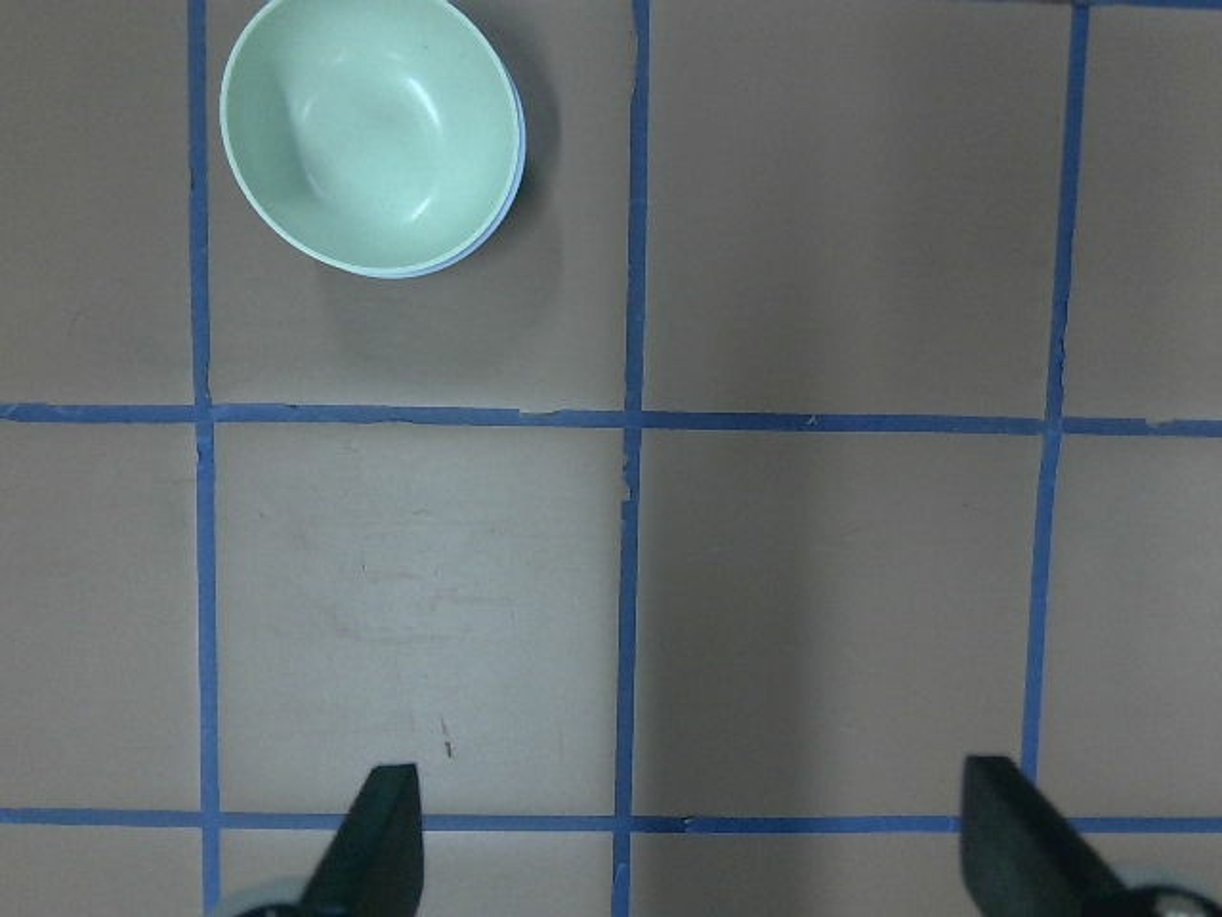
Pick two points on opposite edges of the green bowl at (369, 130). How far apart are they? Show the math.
Actual size ≈ 14.4 cm
Edge pixels: (222, 139), (526, 139)
Apparent size = 526 − 222 = 304 px
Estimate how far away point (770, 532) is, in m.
0.511
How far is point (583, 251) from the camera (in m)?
0.496
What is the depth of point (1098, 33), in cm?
49.0
